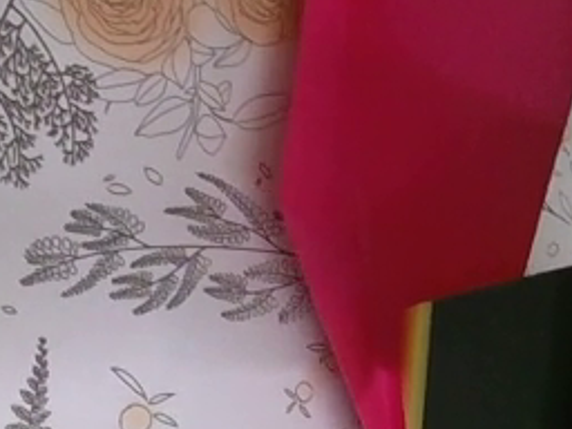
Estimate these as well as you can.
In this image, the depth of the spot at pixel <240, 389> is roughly 219 millimeters.
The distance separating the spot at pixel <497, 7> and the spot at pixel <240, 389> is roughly 137 millimeters.
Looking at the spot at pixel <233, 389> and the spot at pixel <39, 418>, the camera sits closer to the spot at pixel <39, 418>.
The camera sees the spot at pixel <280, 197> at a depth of 232 millimeters.
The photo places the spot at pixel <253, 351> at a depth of 223 millimeters.
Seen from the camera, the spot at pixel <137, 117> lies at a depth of 208 millimeters.
